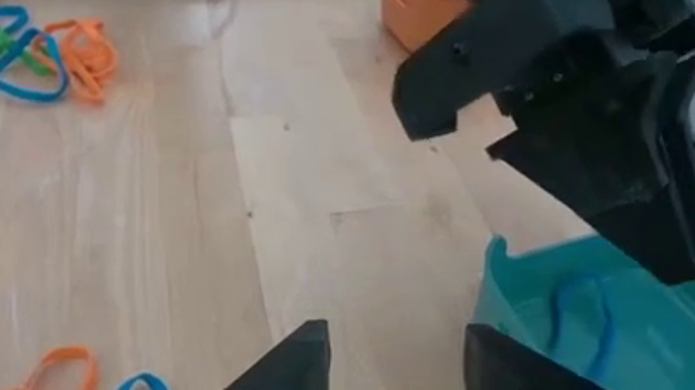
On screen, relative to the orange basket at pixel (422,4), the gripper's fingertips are lower.
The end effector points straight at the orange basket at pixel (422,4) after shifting 4 cm to the right and 8 cm up.
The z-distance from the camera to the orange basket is 41 cm.
